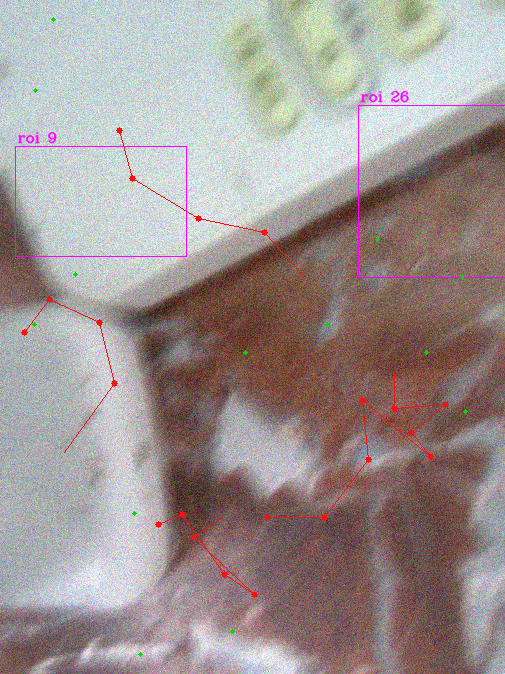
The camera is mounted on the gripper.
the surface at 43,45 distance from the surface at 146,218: 0.032 m
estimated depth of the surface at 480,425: 0.079 m
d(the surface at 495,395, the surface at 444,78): 0.043 m
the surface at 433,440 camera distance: 0.080 m
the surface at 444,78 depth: 0.071 m
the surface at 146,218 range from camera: 0.078 m
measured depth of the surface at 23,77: 0.086 m
